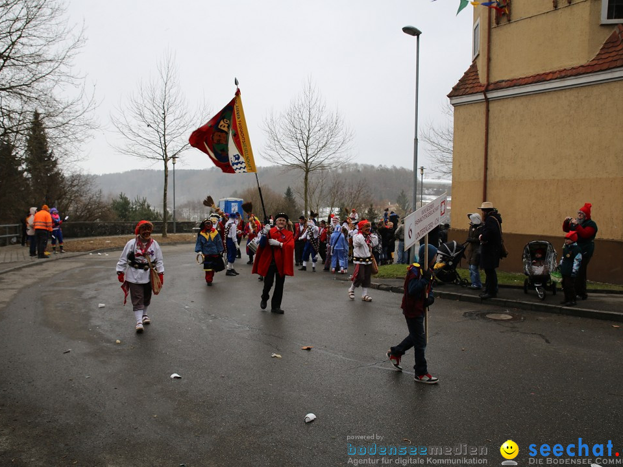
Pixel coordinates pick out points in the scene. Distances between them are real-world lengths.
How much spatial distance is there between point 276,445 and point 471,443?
5.38ft

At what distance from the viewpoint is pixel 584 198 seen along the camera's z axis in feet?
40.0

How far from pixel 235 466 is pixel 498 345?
472 centimetres

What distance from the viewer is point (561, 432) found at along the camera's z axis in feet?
13.8

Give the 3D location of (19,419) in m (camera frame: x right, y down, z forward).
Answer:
(-2.74, 1.74, 4.35)

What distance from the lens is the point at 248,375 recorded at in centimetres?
562

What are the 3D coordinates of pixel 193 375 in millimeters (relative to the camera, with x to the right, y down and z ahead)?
(-1408, 1693, 5597)

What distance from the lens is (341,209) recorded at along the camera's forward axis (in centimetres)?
3932

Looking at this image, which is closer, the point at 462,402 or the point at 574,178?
the point at 462,402

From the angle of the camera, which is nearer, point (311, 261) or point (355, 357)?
point (355, 357)

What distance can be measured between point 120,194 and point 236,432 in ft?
146

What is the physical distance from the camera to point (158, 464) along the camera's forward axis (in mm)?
3627

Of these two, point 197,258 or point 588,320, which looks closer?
point 588,320

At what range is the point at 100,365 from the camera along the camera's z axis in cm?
590

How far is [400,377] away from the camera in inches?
222

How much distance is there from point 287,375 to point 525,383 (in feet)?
8.92

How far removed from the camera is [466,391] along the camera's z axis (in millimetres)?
5166

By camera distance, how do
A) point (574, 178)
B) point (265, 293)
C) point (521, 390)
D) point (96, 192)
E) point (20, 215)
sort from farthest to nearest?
point (96, 192) → point (20, 215) → point (574, 178) → point (265, 293) → point (521, 390)

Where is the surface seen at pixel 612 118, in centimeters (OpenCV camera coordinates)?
(735, -281, 1169)

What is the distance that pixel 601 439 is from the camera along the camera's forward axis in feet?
13.4

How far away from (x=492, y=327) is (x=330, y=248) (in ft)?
28.6

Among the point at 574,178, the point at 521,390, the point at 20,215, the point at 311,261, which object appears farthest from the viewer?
the point at 20,215

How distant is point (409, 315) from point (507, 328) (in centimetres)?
328
